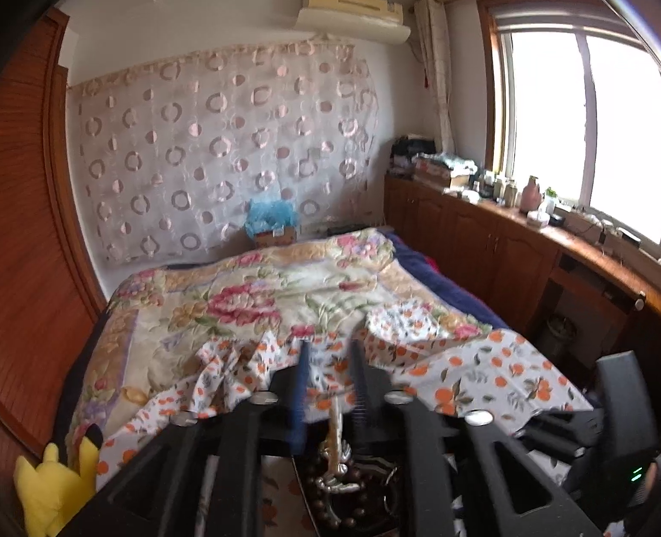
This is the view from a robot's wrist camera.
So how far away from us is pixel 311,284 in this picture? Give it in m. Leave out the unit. 1.061
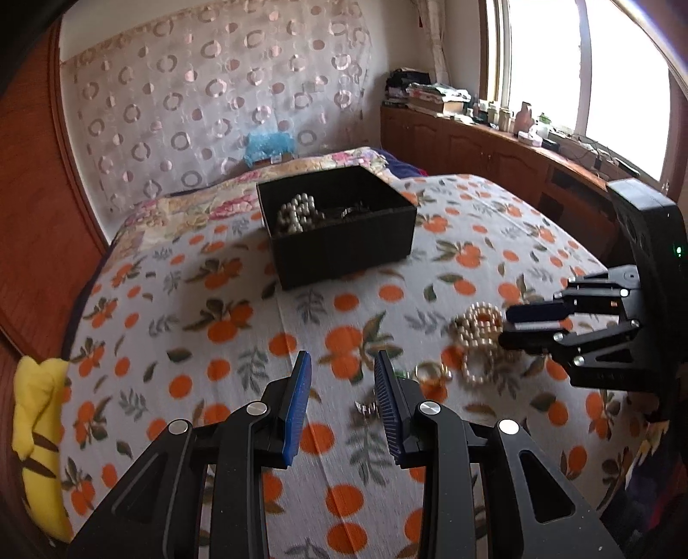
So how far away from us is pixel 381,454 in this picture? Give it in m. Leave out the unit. 0.131
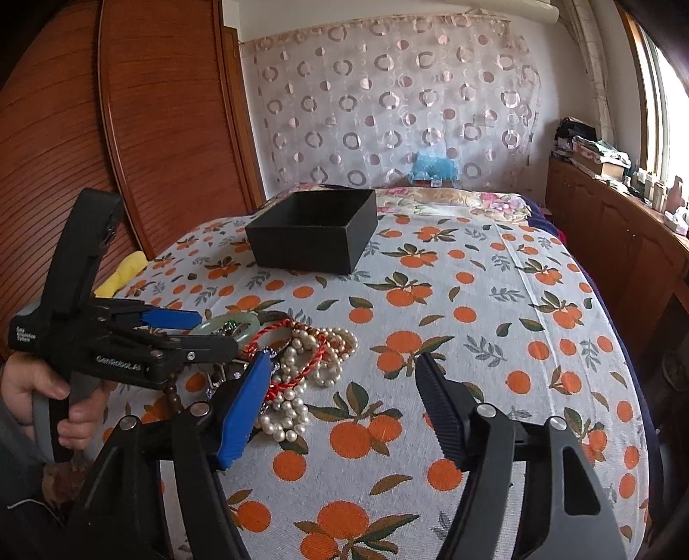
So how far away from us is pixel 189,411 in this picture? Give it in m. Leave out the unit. 0.068
